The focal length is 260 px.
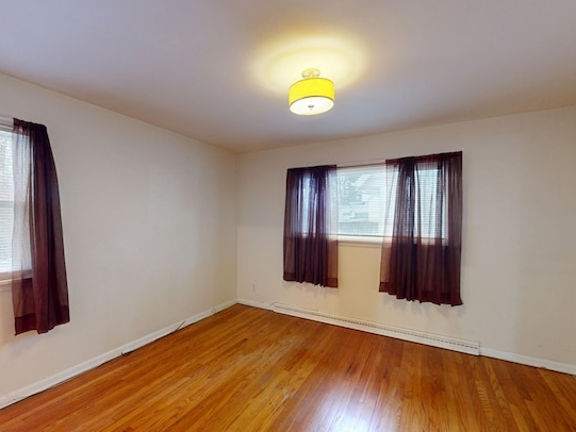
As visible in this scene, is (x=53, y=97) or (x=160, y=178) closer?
(x=53, y=97)

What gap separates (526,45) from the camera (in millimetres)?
1678

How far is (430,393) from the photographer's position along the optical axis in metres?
2.16

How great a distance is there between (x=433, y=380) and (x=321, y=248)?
1.75 m

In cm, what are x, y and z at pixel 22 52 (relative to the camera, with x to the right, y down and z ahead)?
(-166, -101, 156)

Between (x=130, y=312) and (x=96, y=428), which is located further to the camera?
(x=130, y=312)

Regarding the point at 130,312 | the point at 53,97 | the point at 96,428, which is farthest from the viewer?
the point at 130,312

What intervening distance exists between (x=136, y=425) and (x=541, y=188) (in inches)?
152

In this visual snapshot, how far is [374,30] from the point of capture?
4.97 feet

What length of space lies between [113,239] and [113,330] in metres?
0.90

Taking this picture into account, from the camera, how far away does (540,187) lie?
267 centimetres

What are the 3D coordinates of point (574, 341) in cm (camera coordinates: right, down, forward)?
(255, 114, 255)

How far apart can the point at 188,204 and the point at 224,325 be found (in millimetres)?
1622

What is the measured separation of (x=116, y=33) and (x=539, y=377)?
4.12 meters

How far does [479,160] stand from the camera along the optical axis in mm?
2873

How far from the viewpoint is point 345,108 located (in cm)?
253

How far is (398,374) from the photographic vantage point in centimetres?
242

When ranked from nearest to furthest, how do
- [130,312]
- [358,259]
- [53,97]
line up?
[53,97] < [130,312] < [358,259]

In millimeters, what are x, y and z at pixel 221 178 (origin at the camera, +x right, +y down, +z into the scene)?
(-1018, -555, 3916)

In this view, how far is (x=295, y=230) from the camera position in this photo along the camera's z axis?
3679mm

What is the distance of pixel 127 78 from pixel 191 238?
1.98 meters

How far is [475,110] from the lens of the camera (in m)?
2.63

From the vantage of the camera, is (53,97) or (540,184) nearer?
(53,97)
